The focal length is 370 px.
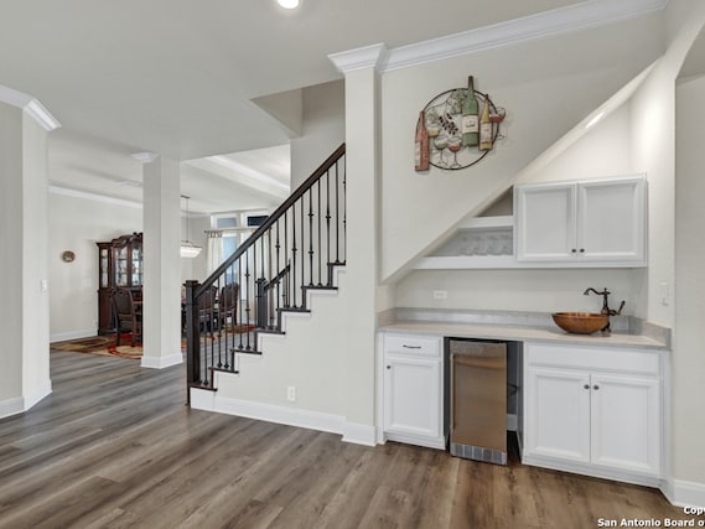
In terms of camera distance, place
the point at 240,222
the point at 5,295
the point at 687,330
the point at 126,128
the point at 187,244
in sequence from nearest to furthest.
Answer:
the point at 687,330
the point at 5,295
the point at 126,128
the point at 187,244
the point at 240,222

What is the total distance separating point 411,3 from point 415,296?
82.9 inches

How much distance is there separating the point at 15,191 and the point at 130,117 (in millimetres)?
1237

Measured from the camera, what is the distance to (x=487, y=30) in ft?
8.08

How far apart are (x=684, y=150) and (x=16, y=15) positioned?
4.08 m

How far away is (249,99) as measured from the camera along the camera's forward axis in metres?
3.51

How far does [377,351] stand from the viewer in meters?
2.79

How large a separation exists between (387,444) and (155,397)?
2.55 metres

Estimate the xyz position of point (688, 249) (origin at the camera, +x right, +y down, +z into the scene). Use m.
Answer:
(1.83, -0.08, 1.94)

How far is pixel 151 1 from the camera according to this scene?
89.6 inches

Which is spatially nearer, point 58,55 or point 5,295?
point 58,55

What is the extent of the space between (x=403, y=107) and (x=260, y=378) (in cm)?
254

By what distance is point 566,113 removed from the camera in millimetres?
2340

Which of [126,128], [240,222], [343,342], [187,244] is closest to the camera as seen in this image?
[343,342]

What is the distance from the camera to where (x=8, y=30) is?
2601 millimetres

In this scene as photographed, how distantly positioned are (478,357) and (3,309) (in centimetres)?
414

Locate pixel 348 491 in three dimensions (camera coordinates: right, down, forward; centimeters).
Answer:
(-2, 135, 221)

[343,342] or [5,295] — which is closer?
[343,342]

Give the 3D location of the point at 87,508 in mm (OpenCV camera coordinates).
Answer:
(-1456, 1346, 2117)

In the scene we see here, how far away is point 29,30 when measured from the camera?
8.50 ft

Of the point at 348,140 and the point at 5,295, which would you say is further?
the point at 5,295

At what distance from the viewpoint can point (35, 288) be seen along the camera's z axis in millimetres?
3856

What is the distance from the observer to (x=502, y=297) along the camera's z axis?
2939 millimetres
